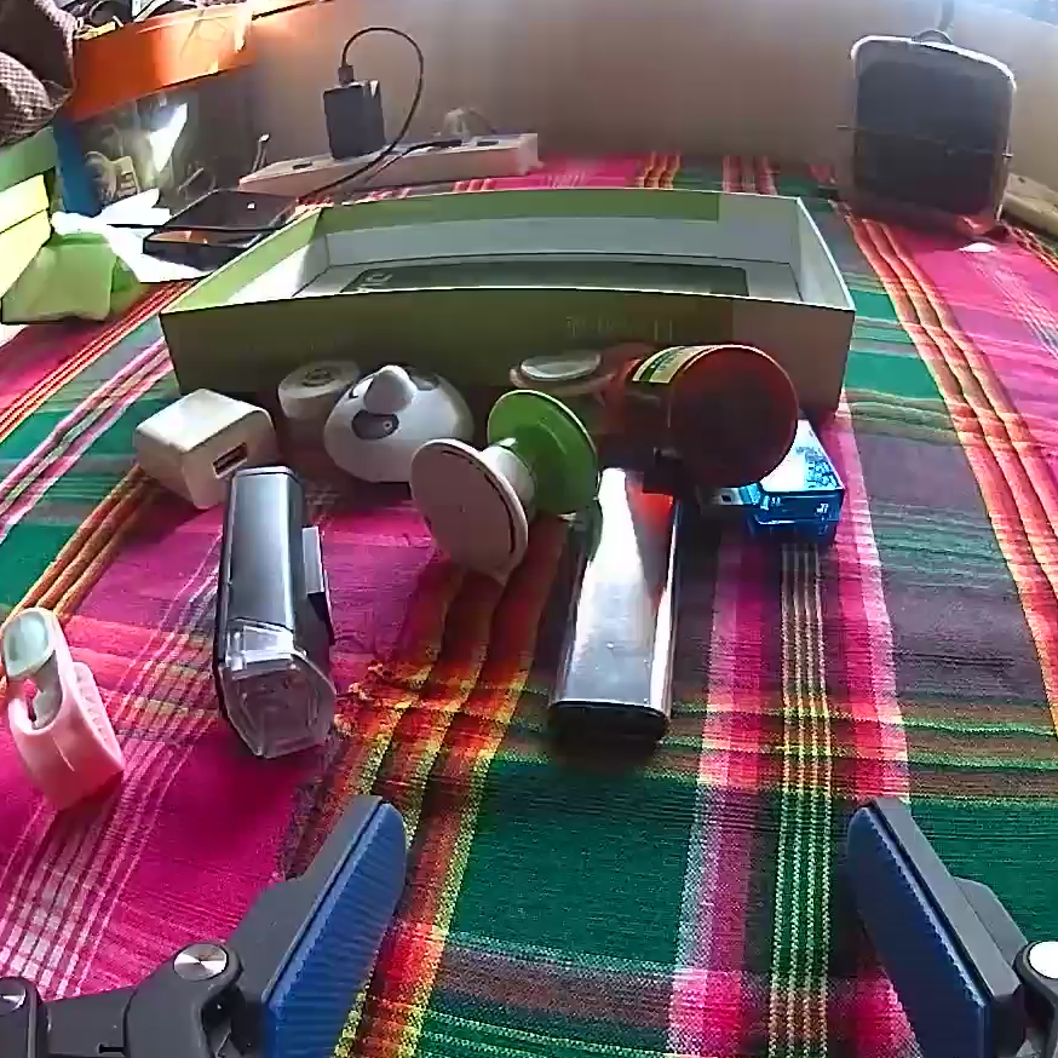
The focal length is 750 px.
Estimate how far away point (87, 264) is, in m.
0.30
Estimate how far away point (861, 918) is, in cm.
11.1
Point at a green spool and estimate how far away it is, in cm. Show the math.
Pixel: (546, 448)
Edge pixels: (509, 391), (584, 508)
Size in the image = √((584 − 509)² + (508 − 391)²) = 139 px
True size ≈ 3.3 cm
Depth = focal length × true size / size in the image = 750 × 3.3 / 139 = 17.8 cm
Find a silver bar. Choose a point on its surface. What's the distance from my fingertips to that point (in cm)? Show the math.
Where the fingertips would meet: at (625, 824), depth ≈ 12.9 cm
Silver bar: at (617, 611), depth ≈ 14.7 cm
Ahead = object depth − fingertip depth = 14.7 − 12.9 = 1.8 cm
Right of the fingertips ≈ -0.1 cm
Down from the fingertips ≈ -3.8 cm
Total distance = √(ahead² + right² + down²) = √(1.8² + (-0.1)² + (-3.8)²) = 4.2 cm
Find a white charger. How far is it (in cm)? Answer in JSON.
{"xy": [205, 444], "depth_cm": 18.1}
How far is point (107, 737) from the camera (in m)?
0.12
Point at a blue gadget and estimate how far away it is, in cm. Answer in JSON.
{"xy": [794, 498], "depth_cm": 17.1}
